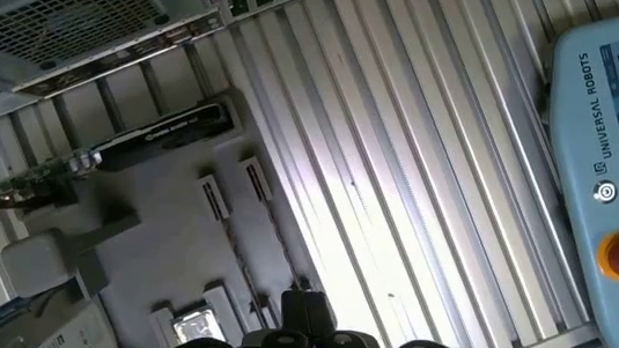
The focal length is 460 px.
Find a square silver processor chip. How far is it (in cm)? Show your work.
Location: (199, 324)
Edge pixels: (178, 339), (217, 322)
Size in the image = √((217 − 178)² + (339 − 322)²) = 43 px
Physical size ≈ 3.5 cm
Distance = focal length × physical size / size in the image = 460 × 3.5 / 43 = 37.4 cm
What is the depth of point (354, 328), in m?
0.38
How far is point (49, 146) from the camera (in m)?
0.37
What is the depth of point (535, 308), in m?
0.38
